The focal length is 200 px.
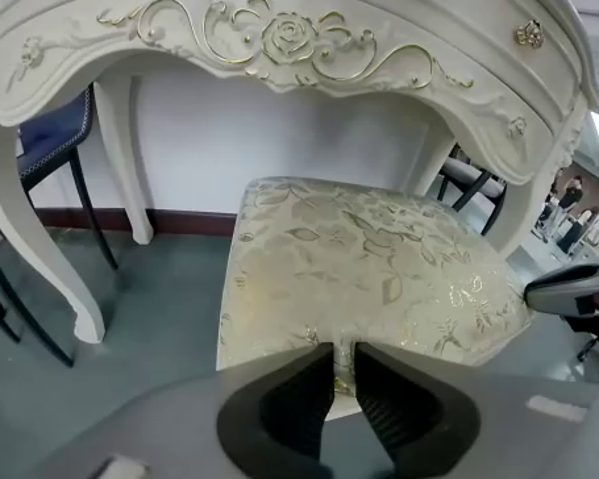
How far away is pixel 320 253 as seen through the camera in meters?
0.138

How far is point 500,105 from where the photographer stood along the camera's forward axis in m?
0.118

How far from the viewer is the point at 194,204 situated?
2.205 ft

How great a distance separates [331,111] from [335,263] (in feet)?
1.739

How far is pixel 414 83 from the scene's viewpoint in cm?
13.1

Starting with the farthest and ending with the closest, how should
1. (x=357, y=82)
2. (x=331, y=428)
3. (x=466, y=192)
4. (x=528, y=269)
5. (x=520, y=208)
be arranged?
1. (x=528, y=269)
2. (x=466, y=192)
3. (x=331, y=428)
4. (x=520, y=208)
5. (x=357, y=82)

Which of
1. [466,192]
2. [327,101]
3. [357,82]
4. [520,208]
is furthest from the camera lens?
[466,192]

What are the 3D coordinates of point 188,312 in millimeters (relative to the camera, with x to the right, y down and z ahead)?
(-318, 198, 525)

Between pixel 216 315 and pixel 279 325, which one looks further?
pixel 216 315

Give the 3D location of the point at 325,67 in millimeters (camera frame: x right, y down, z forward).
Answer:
(14, -138, 131)

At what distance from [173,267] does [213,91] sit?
53.2 centimetres

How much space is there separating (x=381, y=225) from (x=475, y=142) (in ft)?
0.516

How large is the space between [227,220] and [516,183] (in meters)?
0.781

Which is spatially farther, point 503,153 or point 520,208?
point 520,208

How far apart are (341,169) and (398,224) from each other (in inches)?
19.76

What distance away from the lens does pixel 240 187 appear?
64.7 cm

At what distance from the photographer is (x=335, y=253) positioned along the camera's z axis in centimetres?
13.8

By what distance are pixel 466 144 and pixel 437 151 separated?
1.386 ft

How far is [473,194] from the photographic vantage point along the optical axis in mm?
549

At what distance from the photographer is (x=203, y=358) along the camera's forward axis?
44.0 cm

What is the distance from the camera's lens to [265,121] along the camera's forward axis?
1.700 ft

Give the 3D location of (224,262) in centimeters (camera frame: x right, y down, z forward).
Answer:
(-25.7, 7.6, 67.6)

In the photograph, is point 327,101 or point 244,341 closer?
point 244,341
